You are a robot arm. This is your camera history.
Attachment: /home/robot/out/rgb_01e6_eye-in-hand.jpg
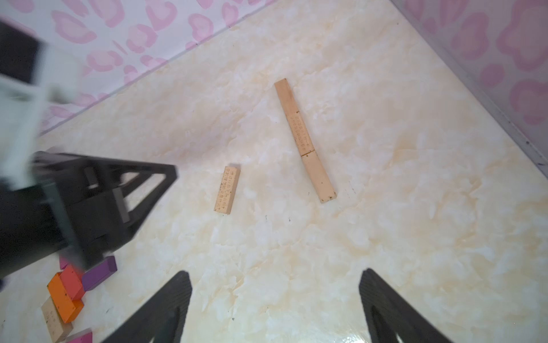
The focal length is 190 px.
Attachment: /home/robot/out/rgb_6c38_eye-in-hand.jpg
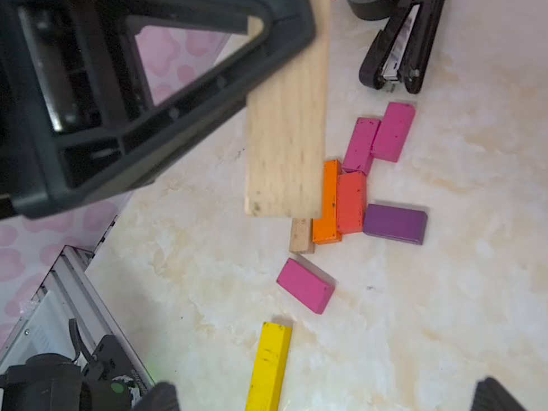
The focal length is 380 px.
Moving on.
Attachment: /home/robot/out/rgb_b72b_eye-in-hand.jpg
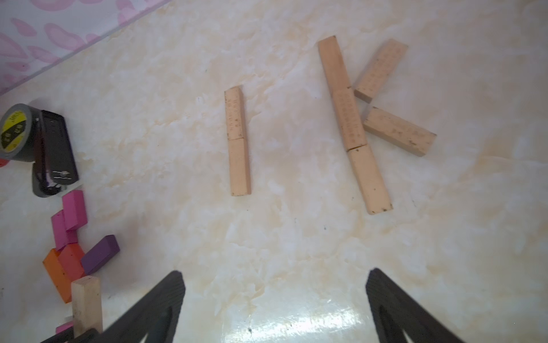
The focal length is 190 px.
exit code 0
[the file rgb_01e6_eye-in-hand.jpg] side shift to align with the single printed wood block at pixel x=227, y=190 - Left by 7.8cm
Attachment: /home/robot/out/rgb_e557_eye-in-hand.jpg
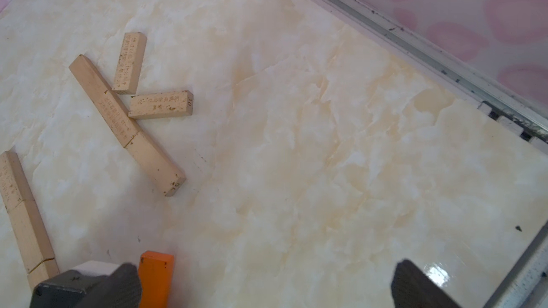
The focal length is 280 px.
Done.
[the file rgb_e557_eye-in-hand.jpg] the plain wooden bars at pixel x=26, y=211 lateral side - Left
